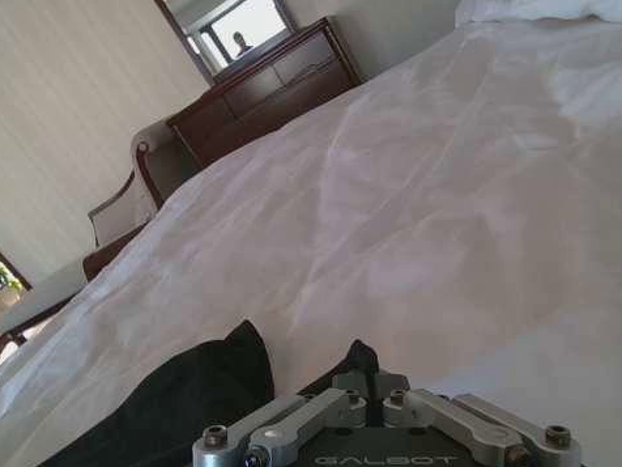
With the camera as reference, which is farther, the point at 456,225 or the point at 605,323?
the point at 456,225

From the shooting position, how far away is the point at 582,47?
590 millimetres

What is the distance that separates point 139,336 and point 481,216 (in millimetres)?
424

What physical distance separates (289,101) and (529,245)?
9.888 ft

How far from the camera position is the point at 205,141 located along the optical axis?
3336mm

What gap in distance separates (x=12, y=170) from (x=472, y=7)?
3.89m

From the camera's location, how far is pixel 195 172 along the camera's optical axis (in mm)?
3635

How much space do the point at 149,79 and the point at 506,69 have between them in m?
3.41

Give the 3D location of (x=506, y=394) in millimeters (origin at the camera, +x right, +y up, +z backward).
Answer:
(86, -70, -215)

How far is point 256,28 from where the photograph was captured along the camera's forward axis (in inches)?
135.89

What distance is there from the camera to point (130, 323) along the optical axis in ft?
2.16

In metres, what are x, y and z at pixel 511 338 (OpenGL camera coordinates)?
(0.097, -0.050, -0.238)

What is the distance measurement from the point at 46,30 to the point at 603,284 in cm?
417.6

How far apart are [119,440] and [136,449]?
29 mm

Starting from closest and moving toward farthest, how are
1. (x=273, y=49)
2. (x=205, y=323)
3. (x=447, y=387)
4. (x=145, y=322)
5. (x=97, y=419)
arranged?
1. (x=447, y=387)
2. (x=97, y=419)
3. (x=205, y=323)
4. (x=145, y=322)
5. (x=273, y=49)

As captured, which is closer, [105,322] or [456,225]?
[456,225]

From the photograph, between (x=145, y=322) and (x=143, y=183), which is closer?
(x=145, y=322)

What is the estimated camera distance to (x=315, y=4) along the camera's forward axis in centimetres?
337.4

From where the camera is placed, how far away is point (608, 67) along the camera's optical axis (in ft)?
1.51

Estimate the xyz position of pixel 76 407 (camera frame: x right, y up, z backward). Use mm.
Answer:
(-224, -167, -493)

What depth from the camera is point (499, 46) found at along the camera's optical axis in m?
0.86

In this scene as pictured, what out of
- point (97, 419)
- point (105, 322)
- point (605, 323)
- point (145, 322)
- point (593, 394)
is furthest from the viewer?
point (105, 322)

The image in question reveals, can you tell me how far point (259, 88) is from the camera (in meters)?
3.17
